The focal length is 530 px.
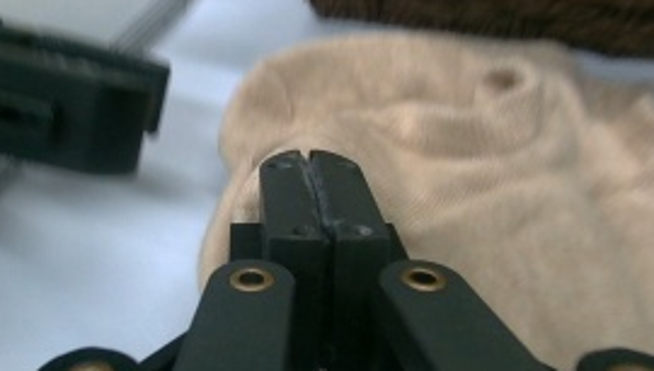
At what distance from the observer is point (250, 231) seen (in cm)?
8.8

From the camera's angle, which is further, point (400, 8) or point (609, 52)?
point (400, 8)

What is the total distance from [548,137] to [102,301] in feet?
0.395

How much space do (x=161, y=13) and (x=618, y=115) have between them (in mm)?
189

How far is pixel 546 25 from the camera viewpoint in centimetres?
17.7

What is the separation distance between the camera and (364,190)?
0.091 metres

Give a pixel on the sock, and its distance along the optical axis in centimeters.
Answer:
(524, 192), 10.5 centimeters

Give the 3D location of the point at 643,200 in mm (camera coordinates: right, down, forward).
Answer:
(60, 3, 108)

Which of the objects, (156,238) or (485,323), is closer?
(485,323)

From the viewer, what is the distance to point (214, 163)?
171 millimetres

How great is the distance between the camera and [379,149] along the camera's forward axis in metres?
0.125

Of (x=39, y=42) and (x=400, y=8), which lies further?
(x=400, y=8)

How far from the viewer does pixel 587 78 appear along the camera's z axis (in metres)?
0.149

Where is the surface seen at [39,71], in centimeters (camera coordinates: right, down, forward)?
(-6.0, -2.4, 10.3)

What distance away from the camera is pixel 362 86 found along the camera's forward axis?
0.159m

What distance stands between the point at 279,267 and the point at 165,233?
3.66 inches

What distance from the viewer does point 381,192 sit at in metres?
0.113

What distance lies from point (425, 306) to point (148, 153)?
137 millimetres
